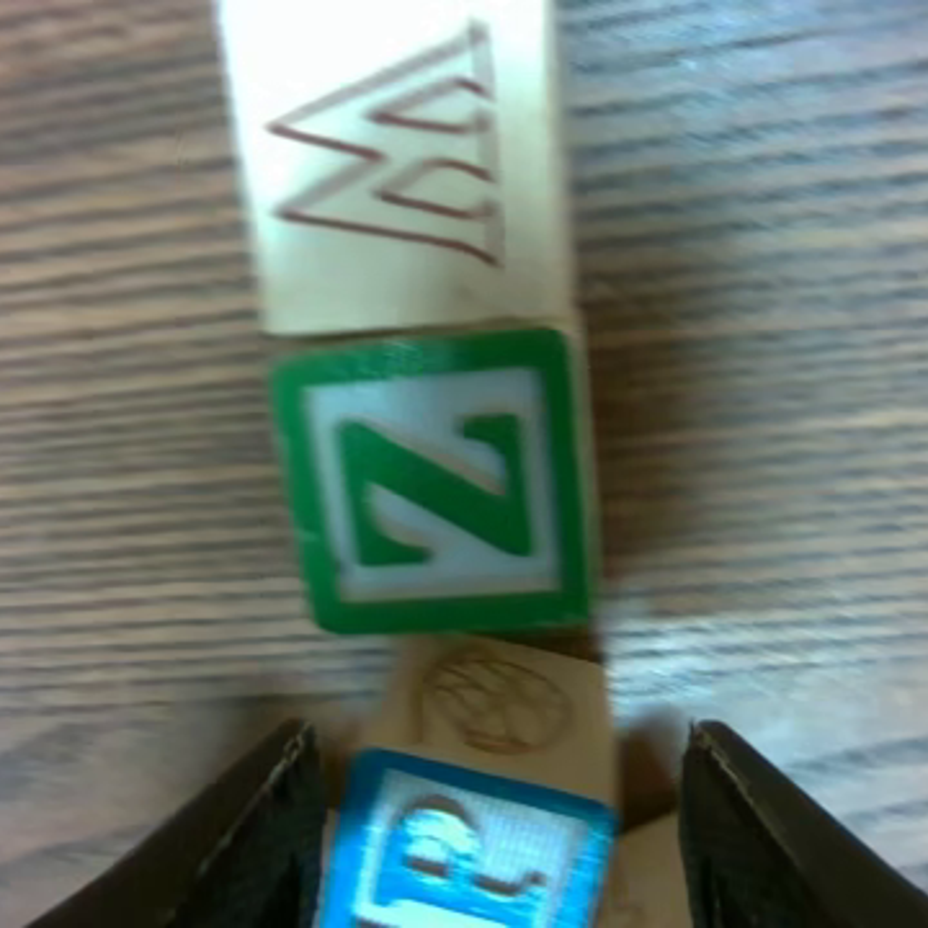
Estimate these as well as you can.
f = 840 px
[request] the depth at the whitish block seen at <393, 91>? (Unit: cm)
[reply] 7.3cm.
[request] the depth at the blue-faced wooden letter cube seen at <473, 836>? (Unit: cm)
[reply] 9.1cm.
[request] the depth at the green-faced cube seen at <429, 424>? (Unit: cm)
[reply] 8.1cm.
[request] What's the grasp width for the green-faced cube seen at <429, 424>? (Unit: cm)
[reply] 3.0cm.
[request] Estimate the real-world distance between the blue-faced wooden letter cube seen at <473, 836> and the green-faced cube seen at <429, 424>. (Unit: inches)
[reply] 1.8in.
